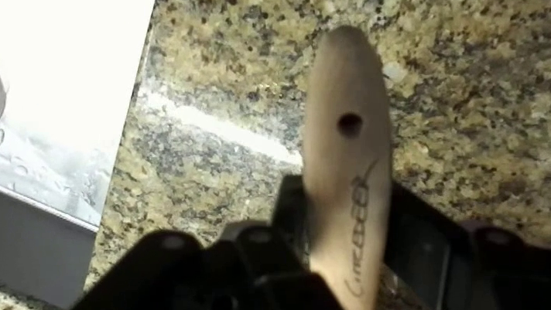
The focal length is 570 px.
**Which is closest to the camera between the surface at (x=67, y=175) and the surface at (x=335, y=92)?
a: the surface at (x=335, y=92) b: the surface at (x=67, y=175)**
a

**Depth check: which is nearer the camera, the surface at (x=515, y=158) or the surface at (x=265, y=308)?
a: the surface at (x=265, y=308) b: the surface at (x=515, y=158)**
a

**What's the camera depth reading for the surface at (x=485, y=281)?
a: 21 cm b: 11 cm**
b

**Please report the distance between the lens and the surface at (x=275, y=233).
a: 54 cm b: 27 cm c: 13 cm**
c

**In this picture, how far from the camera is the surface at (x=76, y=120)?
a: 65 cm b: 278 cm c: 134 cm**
a

